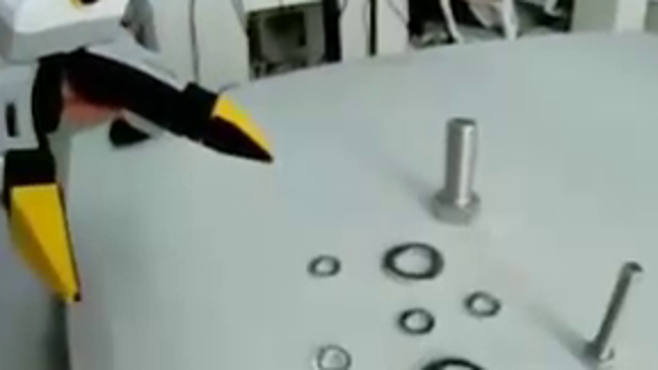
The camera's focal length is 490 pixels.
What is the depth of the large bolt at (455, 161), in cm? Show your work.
Real span ≈ 6.7 cm
Opposite edges: (455, 119), (455, 222)
Span in pixels = 222 − 119 = 103 px
Distance from the camera = focal length × real span ÷ span in pixels = 490 × 6.7 ÷ 103 = 31.9 cm
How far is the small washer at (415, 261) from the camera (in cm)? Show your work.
Real span ≈ 3.4 cm
Opposite edges: (384, 261), (442, 261)
Span in pixels = 442 − 384 = 58 px
Distance from the camera = focal length × real span ÷ span in pixels = 490 × 3.4 ÷ 58 = 28.7 cm
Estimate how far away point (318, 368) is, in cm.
21.9
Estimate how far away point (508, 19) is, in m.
2.156
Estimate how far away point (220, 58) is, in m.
1.104
